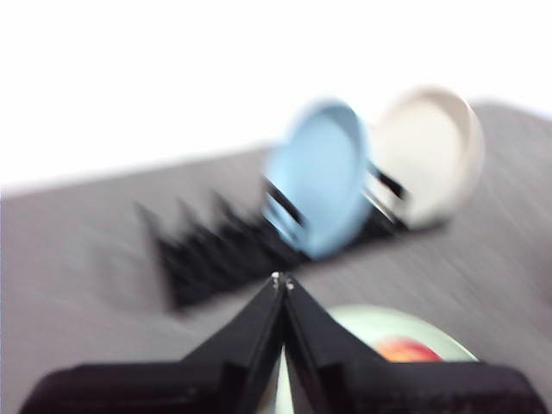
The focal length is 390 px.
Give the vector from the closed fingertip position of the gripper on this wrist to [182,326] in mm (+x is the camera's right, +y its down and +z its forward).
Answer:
(-109, 103, 297)

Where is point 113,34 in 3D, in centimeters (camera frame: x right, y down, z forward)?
(-27.9, -28.6, 65.0)

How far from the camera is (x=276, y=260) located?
497mm

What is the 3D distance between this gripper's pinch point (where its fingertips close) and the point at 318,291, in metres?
0.35

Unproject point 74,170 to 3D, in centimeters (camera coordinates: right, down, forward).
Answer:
(-38.4, -6.9, 72.8)

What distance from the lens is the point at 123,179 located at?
721mm

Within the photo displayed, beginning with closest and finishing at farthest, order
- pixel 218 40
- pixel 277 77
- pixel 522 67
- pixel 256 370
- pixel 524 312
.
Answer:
pixel 256 370 → pixel 524 312 → pixel 218 40 → pixel 277 77 → pixel 522 67

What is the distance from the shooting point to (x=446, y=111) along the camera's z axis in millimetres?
533

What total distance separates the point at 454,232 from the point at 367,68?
45.9 cm

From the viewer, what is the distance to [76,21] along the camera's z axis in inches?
24.48

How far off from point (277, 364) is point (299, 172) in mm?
444

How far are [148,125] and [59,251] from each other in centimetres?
29.9

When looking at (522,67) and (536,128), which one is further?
(522,67)

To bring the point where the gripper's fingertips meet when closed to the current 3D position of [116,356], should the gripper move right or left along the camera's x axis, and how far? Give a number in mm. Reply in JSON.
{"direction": "left", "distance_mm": 168}

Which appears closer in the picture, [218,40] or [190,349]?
[190,349]

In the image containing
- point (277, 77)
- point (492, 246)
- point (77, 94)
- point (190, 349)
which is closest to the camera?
point (190, 349)

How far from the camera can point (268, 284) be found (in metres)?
0.12

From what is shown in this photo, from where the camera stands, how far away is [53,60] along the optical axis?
635mm

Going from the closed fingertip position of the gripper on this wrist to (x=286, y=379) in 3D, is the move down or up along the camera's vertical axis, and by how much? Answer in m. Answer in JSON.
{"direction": "down", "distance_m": 0.132}

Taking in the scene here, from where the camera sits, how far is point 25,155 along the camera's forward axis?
2.238 ft

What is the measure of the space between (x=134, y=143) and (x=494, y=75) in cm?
88.7

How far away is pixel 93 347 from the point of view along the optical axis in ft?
1.34

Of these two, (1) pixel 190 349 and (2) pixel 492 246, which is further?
(2) pixel 492 246

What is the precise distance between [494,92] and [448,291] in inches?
29.70

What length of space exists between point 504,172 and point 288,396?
58.4cm

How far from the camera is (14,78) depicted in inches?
24.57

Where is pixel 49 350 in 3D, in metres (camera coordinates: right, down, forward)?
(-0.240, 0.147, 0.405)
